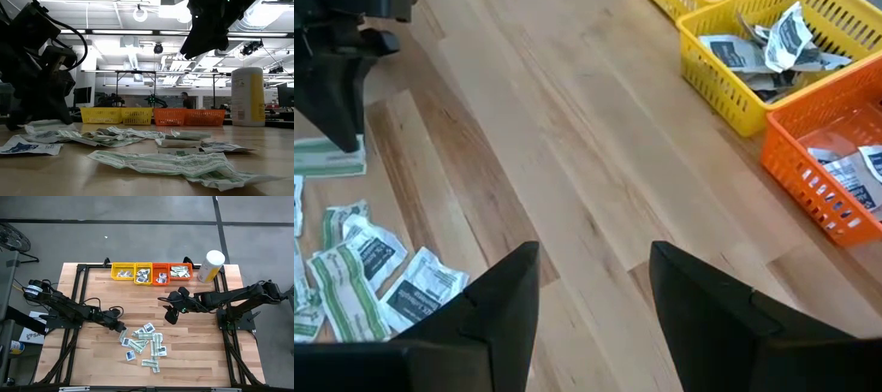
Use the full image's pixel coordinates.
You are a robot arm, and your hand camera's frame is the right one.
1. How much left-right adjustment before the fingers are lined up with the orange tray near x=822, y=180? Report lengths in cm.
Right by 16.1 centimetres
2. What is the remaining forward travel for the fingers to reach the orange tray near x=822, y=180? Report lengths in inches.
5.7 inches
